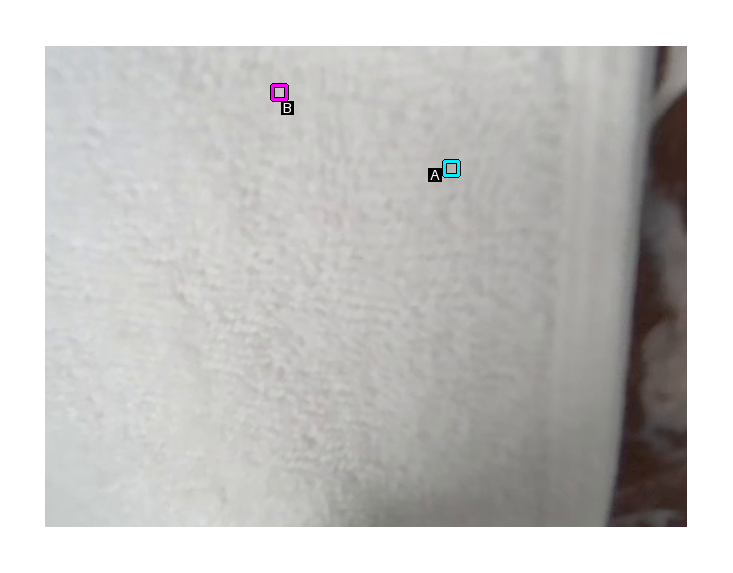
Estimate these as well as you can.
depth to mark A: 6.8 centimeters
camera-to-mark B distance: 7.1 centimeters
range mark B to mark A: 2.6 centimeters
